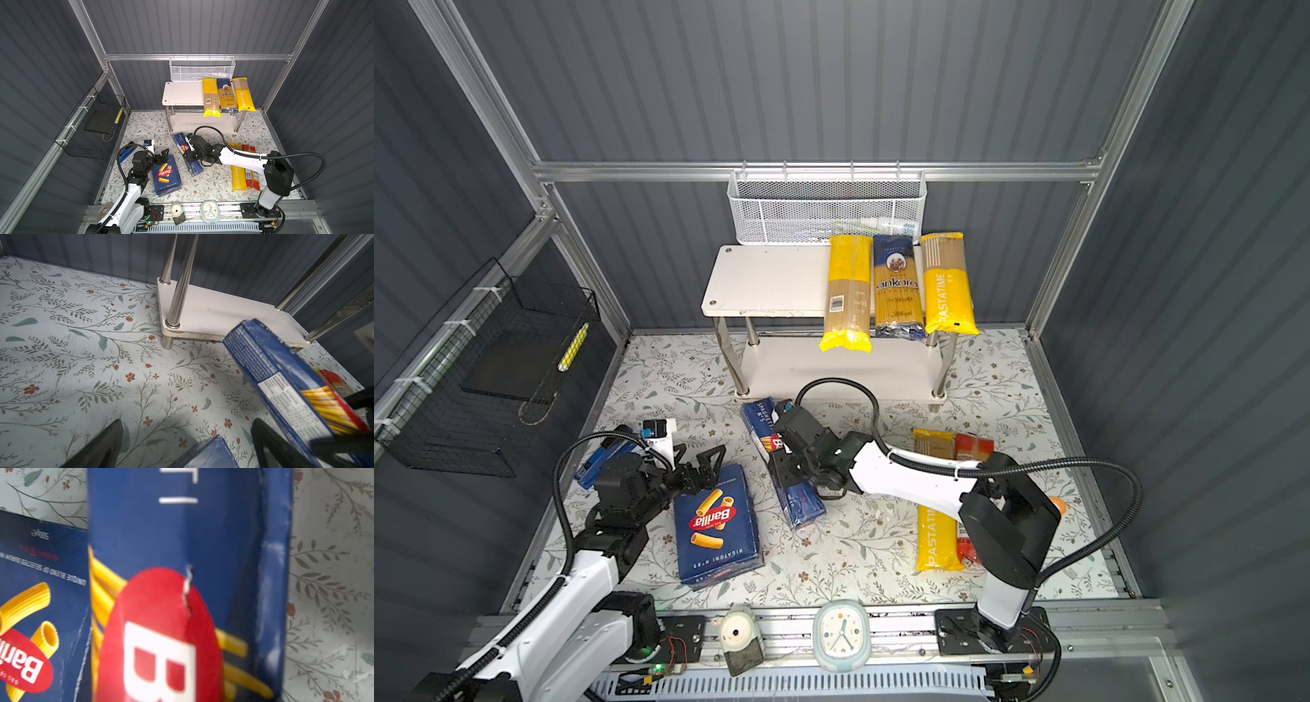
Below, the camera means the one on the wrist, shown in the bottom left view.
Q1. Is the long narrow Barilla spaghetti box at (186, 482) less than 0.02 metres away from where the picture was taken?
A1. No

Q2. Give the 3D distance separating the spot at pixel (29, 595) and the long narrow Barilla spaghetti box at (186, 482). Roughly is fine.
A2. Around 0.18 metres, point to point.

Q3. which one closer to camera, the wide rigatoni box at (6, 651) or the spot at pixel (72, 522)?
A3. The wide rigatoni box at (6, 651), I think.

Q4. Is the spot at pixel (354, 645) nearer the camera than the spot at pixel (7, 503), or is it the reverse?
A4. Closer: the spot at pixel (354, 645)

